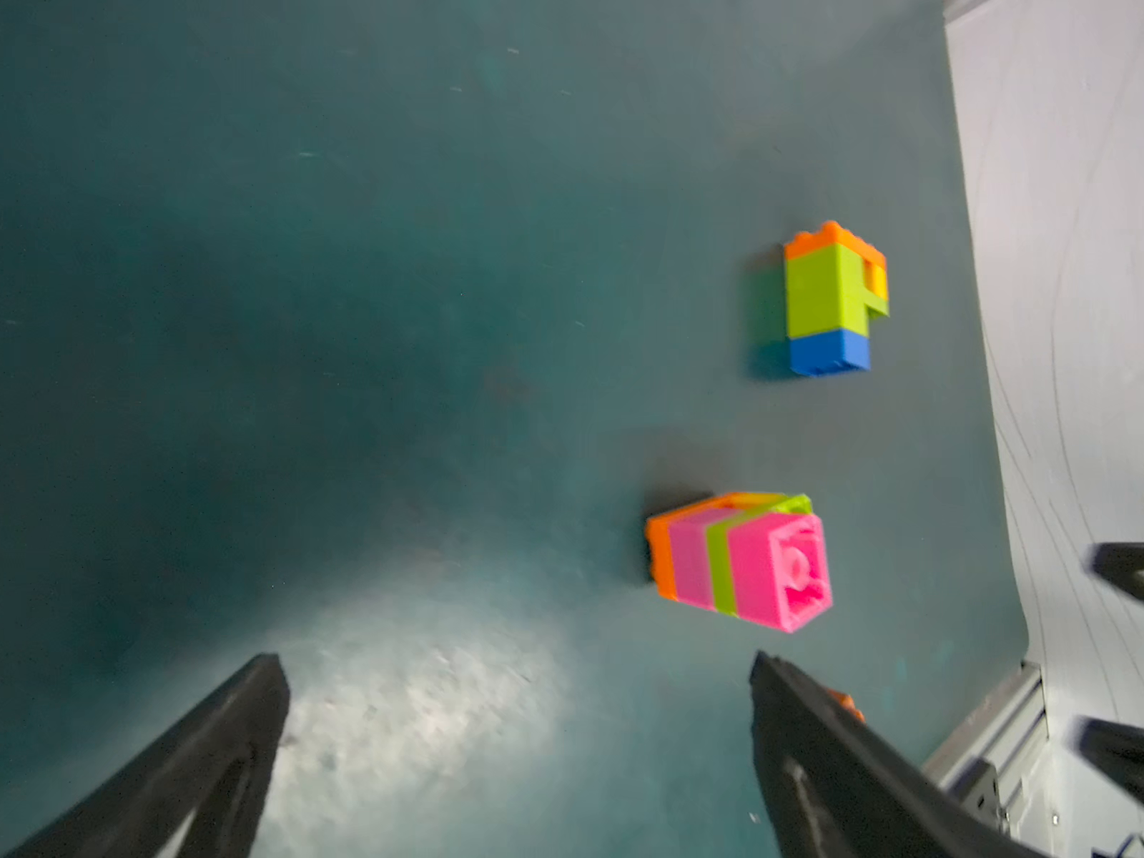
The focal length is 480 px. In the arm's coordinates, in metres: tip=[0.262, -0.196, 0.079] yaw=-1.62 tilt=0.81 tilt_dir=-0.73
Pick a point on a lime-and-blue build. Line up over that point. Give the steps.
Lime-and-blue build: pixel (824, 298)
Where the gripper would land: (405, 613)
Offset right in the image: about 0.235 m
Offset up in the image: about 0.135 m
Image right, in the arm's axes = (cos(yaw), sin(yaw)) = (cos(-1.62), sin(-1.62)) = (-0.049, -0.999)
Image up, in the arm's axes = (-sin(yaw), cos(yaw)) = (0.999, -0.049)
Move = offset right * image right + offset up * image up = 0.235 * (-0.049, -0.999) + 0.135 * (0.999, -0.049) = (0.123, -0.241) m
Goal = tip + move = (0.262, -0.196) + (0.123, -0.241) = (0.385, -0.437) m
Distance to move = sqrt(0.123^2 + (-0.241)^2) = 0.271 m
Lined up before moving (within 0.02 m)? 0.271 >= 0.02, so no
